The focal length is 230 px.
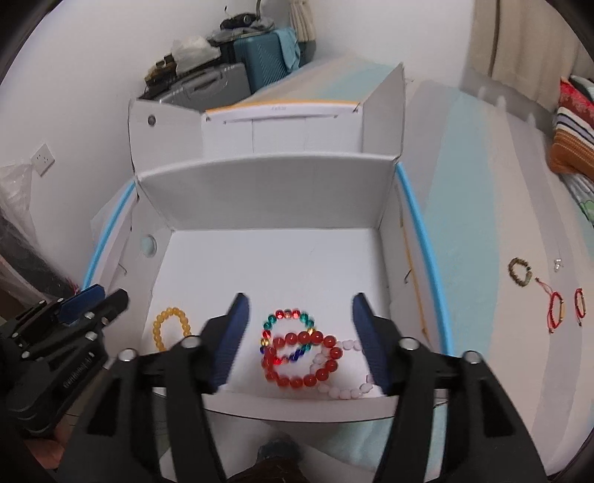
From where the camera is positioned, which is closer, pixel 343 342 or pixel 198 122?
pixel 343 342

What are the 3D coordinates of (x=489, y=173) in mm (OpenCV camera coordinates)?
(447, -164, 392)

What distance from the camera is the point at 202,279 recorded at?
0.28 meters

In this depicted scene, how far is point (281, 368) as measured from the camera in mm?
211

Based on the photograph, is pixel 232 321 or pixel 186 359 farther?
pixel 232 321

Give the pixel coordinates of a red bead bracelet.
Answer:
[303,359]

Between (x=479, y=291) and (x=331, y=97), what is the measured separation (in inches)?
27.70

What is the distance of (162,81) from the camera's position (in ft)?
1.84

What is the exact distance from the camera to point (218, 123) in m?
0.41

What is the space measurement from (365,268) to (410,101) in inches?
28.19

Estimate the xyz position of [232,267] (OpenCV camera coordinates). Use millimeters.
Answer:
(-90, 33, 286)

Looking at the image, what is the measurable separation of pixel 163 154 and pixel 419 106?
771 mm

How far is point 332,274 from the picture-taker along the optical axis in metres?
0.27

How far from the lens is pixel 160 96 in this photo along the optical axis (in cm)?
54.5

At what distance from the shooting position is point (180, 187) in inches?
10.01

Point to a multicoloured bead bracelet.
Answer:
[288,329]

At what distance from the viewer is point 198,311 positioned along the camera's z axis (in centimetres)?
25.3

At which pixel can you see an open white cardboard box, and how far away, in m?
(267, 256), 0.292 m

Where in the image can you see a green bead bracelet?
(521, 271)

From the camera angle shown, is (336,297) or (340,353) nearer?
(340,353)

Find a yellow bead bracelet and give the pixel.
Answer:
(172,327)

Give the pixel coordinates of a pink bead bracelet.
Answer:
[345,372]

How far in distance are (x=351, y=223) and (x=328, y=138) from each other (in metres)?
0.21
